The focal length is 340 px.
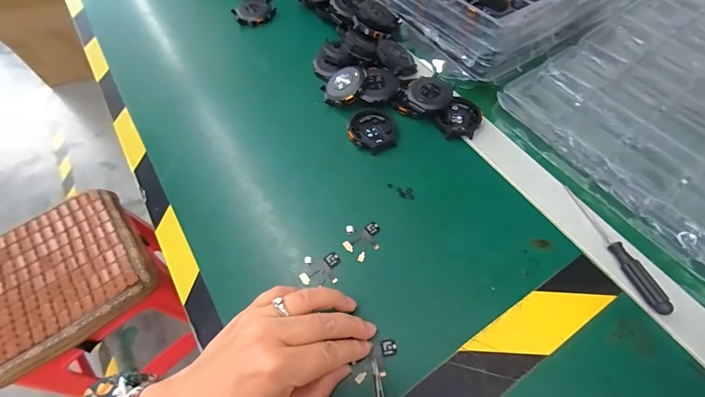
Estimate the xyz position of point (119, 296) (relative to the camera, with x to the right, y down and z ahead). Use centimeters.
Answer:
(-40.5, 17.0, 59.0)

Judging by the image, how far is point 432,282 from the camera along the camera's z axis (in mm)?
274

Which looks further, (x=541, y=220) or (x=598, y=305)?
(x=541, y=220)

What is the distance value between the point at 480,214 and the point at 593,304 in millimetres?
110

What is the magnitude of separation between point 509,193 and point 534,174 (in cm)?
3.7

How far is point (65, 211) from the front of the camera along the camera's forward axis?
0.682 meters

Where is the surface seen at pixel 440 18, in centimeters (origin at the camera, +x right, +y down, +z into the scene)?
(10.3, -20.8, 38.8)

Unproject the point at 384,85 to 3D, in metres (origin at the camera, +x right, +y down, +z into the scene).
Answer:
(0.036, -0.125, 0.370)

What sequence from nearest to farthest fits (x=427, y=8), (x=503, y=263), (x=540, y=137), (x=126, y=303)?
(x=503, y=263) → (x=540, y=137) → (x=427, y=8) → (x=126, y=303)

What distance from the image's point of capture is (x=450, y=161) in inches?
13.30

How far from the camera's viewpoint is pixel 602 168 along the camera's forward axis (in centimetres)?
31.4

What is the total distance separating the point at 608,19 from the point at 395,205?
39.4cm

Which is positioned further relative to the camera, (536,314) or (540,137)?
(540,137)

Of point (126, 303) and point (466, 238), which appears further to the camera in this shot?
point (126, 303)

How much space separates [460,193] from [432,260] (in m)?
0.076

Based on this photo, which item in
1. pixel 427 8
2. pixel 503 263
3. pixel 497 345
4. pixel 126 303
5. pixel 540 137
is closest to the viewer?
pixel 497 345

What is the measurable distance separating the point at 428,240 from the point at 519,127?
0.585 feet

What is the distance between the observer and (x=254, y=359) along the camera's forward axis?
0.645 ft

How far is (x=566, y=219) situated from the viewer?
30.0 cm

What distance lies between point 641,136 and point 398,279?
0.299 meters

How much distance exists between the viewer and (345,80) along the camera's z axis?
374 millimetres

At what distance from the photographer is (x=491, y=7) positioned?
36.8 cm

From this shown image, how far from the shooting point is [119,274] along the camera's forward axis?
0.612m
